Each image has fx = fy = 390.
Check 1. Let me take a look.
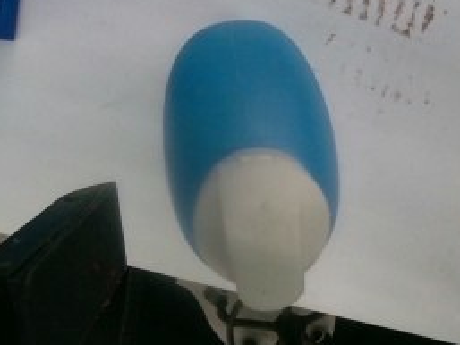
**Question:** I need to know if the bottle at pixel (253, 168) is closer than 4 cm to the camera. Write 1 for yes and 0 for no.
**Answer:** 0

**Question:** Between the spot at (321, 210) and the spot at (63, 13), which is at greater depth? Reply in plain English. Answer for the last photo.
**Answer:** The spot at (63, 13).

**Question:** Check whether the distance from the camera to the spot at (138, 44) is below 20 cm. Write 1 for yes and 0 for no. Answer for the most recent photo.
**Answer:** 0

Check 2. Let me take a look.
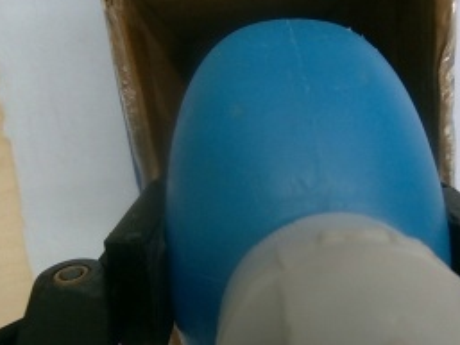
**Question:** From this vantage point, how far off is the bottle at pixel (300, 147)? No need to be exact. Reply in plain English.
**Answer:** Depth: 7 cm.

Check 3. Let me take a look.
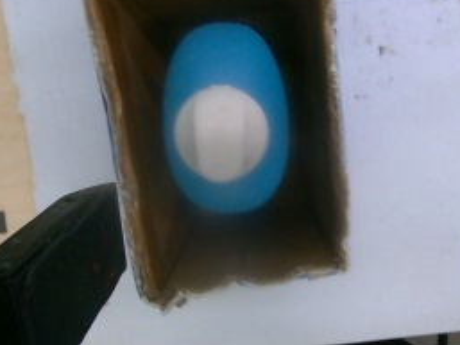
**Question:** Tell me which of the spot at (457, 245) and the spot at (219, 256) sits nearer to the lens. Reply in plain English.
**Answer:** the spot at (219, 256)

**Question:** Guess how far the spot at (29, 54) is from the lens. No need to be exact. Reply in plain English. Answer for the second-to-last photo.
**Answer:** Looks like 29 cm.

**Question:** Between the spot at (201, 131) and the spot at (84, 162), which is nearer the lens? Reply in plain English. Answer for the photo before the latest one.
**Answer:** The spot at (201, 131).

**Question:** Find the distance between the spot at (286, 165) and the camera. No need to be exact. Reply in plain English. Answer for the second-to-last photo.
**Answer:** I'd estimate 7 cm.

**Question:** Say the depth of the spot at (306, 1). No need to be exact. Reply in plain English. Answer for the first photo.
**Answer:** That's 27 cm.

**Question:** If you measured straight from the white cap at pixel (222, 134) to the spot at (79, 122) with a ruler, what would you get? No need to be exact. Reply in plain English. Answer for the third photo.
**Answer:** Straight line: 26 cm.

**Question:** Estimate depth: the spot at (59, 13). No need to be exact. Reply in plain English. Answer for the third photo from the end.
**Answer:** Looks like 25 cm.

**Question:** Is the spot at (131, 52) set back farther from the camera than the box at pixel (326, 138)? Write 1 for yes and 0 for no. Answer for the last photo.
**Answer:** 1

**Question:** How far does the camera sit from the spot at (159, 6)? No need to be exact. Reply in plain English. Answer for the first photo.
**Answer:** Roughly 26 cm from the viewpoint.

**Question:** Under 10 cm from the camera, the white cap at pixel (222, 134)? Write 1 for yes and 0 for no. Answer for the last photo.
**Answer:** 0

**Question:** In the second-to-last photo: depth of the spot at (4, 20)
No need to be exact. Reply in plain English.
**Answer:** Roughly 29 cm from the viewpoint.

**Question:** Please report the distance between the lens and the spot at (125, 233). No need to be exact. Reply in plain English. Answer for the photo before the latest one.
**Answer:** Roughly 8 cm from the viewpoint.

